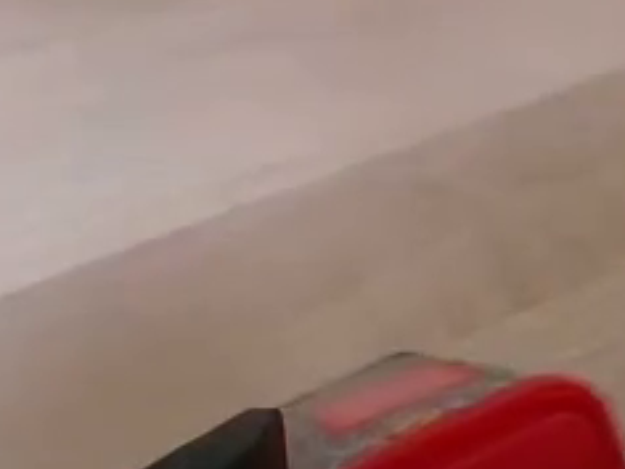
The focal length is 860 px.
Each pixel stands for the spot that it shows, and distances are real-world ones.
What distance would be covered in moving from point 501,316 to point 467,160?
0.039 m

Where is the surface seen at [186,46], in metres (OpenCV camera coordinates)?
(-0.027, -0.041, 0.197)

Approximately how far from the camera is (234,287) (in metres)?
0.195

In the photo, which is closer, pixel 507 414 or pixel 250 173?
pixel 507 414

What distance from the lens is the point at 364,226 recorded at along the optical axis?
0.201 metres

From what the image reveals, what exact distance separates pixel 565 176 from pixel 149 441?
117 mm

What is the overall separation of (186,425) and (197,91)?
7.3cm

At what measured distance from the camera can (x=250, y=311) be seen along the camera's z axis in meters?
0.196

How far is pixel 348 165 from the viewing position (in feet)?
0.660

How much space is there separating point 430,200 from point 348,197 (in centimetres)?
2.0

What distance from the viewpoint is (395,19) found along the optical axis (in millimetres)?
205

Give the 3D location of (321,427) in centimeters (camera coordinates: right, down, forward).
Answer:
(0.2, 3.8, 16.6)

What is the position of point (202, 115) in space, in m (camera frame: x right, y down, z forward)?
(-0.023, -0.026, 0.196)

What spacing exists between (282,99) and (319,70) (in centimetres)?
1.1

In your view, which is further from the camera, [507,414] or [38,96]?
[38,96]

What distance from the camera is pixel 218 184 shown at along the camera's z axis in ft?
0.643

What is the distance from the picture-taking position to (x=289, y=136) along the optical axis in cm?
20.0

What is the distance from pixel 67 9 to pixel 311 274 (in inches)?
3.00

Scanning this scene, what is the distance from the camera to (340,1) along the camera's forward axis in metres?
0.203

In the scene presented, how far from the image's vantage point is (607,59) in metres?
0.214
